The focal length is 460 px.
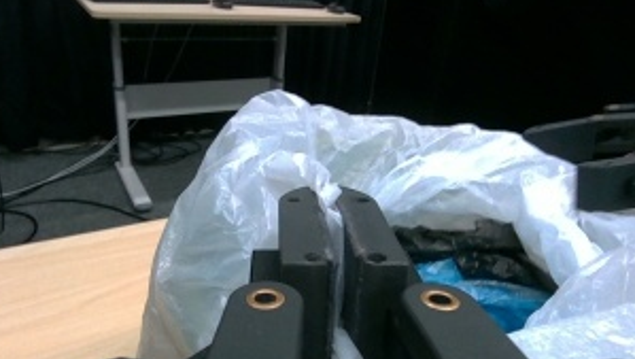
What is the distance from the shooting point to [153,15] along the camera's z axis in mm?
1567

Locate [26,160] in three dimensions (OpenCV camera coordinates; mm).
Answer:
(-1383, -92, 2086)

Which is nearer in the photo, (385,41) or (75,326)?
(75,326)

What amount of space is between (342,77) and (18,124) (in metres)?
1.701

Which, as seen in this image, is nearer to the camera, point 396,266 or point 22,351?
point 396,266

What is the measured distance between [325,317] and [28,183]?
7.291ft

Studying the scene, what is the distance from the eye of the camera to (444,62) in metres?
1.755

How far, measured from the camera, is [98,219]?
5.695 feet

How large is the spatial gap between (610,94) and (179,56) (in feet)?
5.589

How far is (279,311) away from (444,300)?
0.026 meters

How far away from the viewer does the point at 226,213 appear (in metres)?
0.123

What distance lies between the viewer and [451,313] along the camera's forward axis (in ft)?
0.223

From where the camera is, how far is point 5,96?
198.3cm

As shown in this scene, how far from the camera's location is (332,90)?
2.703 metres

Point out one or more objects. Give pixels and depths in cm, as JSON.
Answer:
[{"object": "white-framed desk", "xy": [183, 35], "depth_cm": 209.4}]

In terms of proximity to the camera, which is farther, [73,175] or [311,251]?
[73,175]

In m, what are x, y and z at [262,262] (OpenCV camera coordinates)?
(-0.010, 0.015, 0.085)

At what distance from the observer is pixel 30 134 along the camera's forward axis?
209.8 cm
